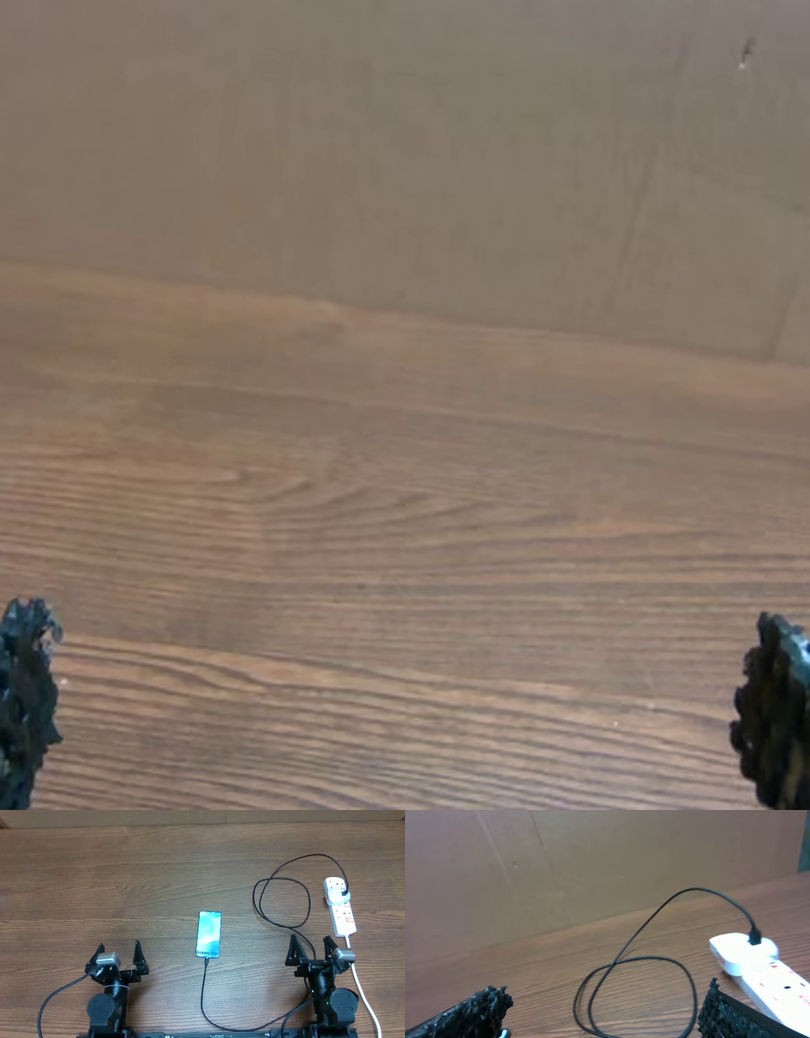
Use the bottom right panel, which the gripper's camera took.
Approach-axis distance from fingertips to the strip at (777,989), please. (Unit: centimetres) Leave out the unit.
12.2
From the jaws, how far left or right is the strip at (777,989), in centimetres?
right: 20.8
